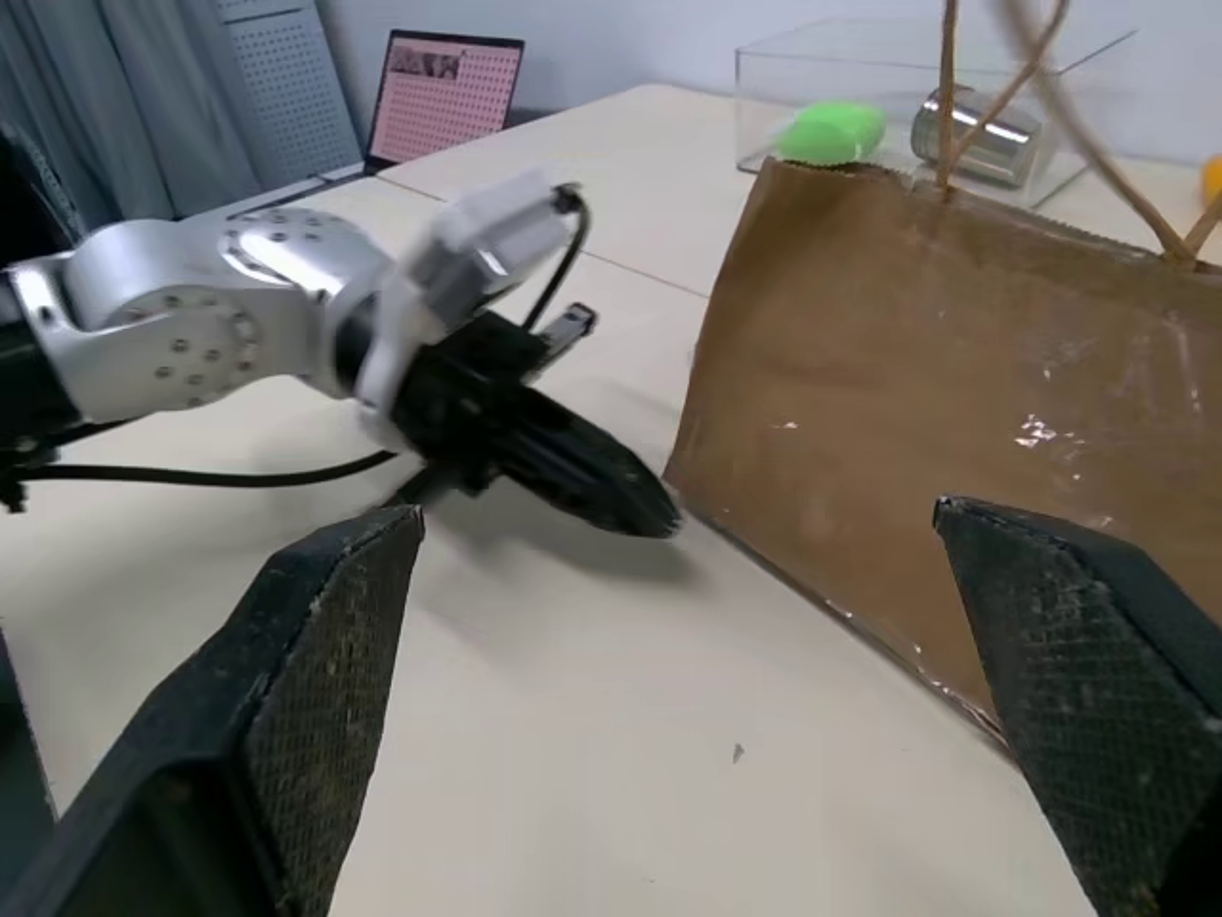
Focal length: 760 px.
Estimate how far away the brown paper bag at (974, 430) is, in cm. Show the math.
True span ≈ 14.1 cm
Opposite edges: (907, 662), (1037, 218)
Span in the image = √((1037 - 907)² + (662 - 218)²) = 463 px
Distance = focal length · true span / span in the image = 760 · 14.1 / 463 = 23.1 cm
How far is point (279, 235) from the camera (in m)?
0.285
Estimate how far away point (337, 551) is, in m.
0.078
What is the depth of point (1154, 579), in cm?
7.1
